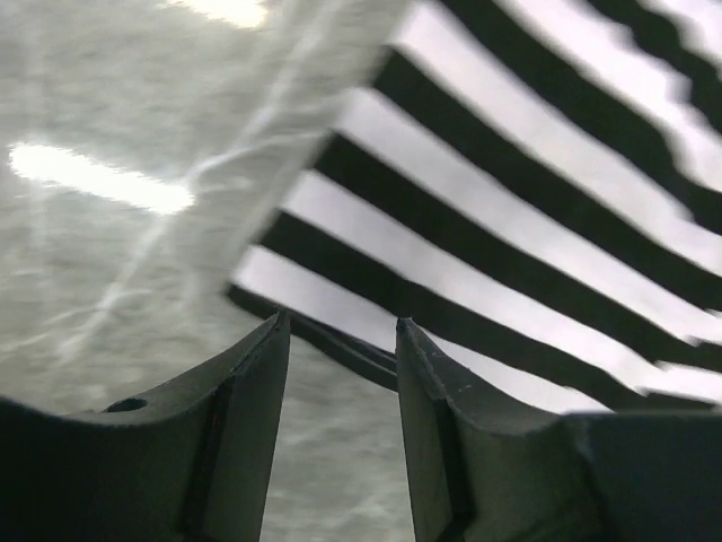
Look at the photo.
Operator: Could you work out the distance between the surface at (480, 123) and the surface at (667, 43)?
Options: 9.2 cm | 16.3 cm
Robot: 9.2 cm
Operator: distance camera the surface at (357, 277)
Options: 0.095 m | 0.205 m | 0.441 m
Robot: 0.205 m
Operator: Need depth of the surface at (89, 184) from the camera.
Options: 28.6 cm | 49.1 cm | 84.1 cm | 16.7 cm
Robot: 16.7 cm
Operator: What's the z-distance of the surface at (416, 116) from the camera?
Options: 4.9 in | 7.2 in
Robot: 7.2 in
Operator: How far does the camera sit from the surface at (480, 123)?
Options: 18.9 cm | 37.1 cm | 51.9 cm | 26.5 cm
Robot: 18.9 cm
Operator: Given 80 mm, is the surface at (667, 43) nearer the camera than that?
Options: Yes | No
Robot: No
